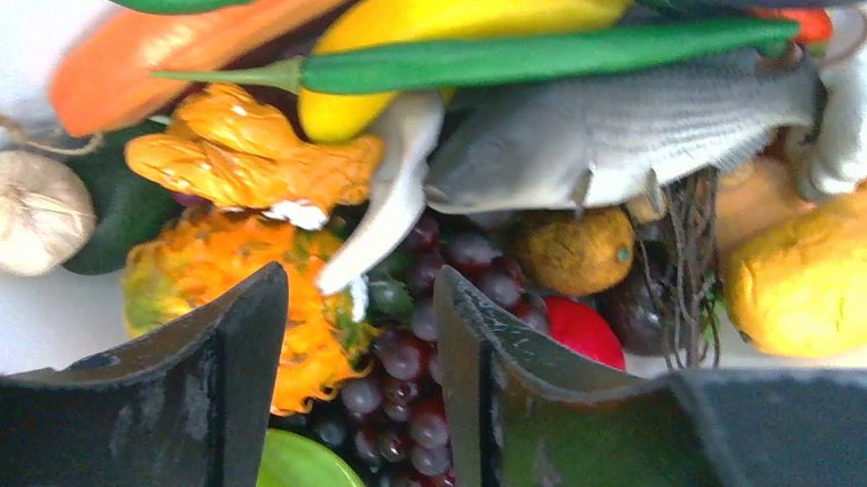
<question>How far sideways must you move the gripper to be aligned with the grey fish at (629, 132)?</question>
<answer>Right by 10.1 centimeters.</answer>
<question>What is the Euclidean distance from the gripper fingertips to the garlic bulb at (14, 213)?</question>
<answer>13.6 centimeters.</answer>
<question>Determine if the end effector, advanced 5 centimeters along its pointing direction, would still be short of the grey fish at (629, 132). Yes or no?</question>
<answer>Yes.</answer>
